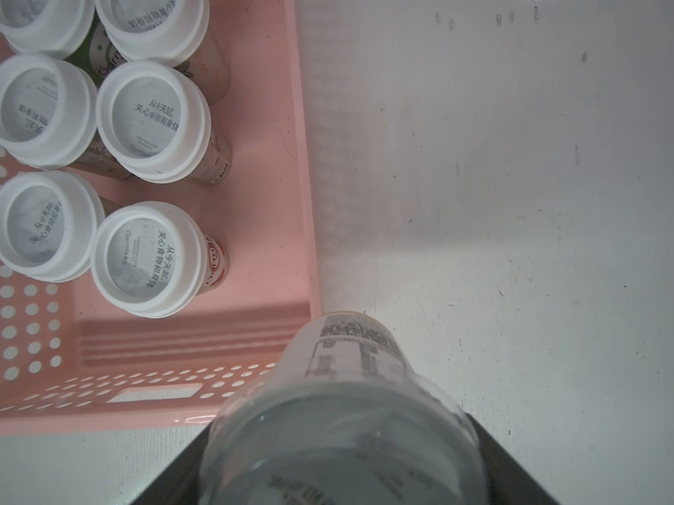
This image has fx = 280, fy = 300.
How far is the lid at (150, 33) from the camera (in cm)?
17.9
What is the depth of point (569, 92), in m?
0.25
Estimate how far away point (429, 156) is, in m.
0.25
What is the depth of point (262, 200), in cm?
25.6
